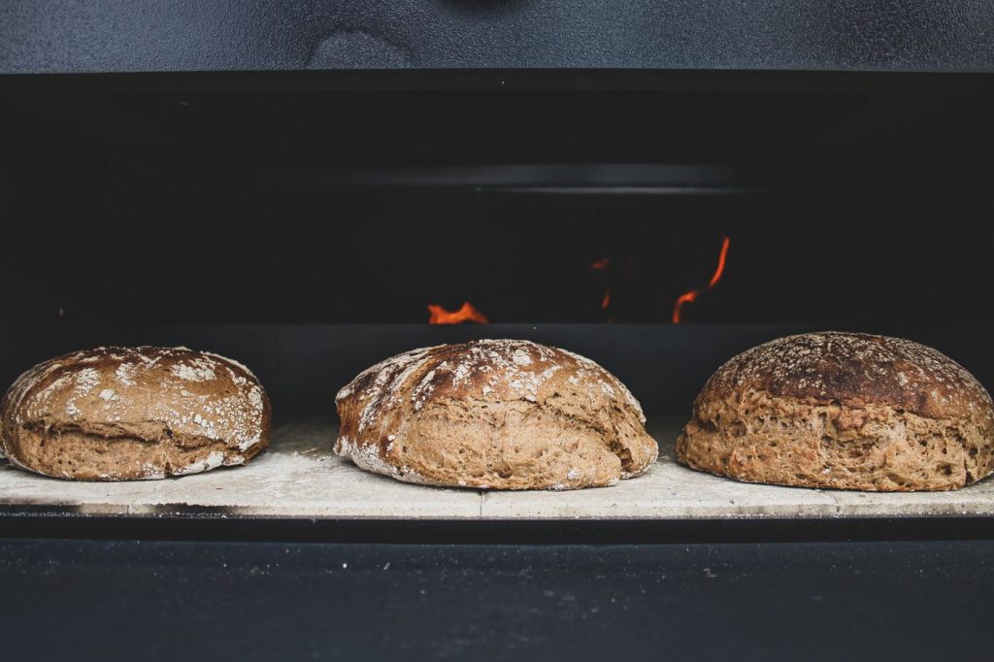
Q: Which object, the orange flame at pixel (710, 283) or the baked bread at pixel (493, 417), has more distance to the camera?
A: That's the orange flame.
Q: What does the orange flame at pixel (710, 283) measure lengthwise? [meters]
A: around 0.097 meters
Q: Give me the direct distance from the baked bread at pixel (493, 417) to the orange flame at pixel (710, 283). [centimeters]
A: Roughly 37.9 centimeters.
